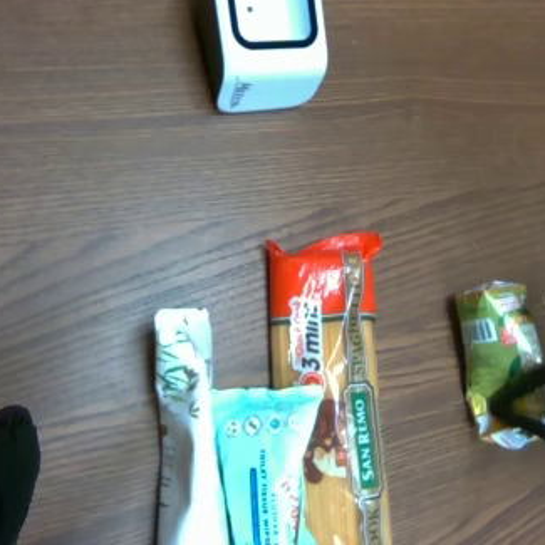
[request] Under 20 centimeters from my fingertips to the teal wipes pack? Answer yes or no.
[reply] no
